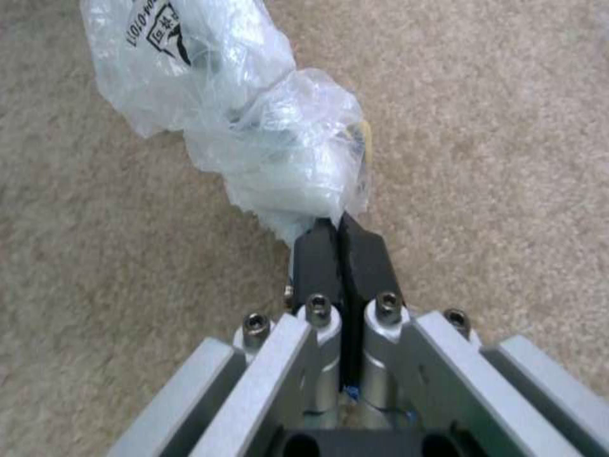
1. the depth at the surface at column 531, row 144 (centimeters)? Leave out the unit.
18.8
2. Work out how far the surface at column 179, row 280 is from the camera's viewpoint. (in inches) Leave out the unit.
5.3
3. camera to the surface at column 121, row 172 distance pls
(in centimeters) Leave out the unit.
14.9
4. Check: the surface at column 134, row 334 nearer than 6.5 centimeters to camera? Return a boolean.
false
